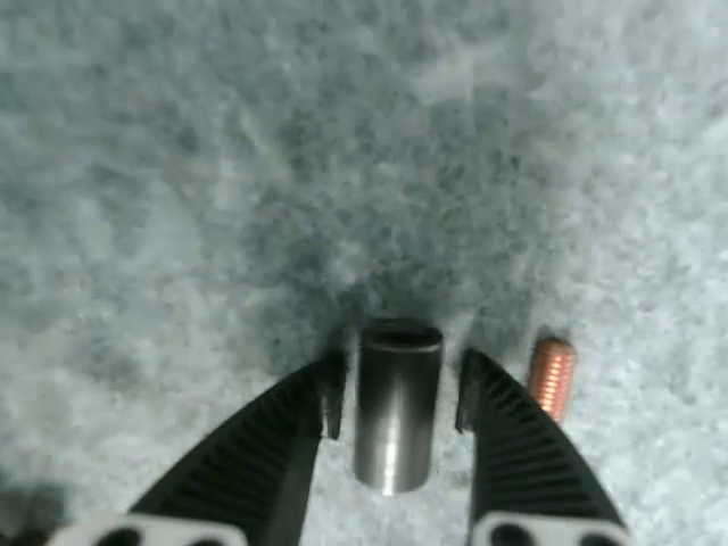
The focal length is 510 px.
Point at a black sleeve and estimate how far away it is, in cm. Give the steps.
Pixel: (398, 422)
Edge pixels: (357, 405), (434, 408)
Size in the image = sqrt((434 - 357)^2 + (408 - 405)^2) = 77 px
True size: about 2.0 cm
Depth = focal length * true size / size in the image = 510 * 2.0 / 77 = 13.2 cm
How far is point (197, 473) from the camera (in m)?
0.09
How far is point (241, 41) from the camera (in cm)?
11.7
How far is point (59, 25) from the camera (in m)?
0.11
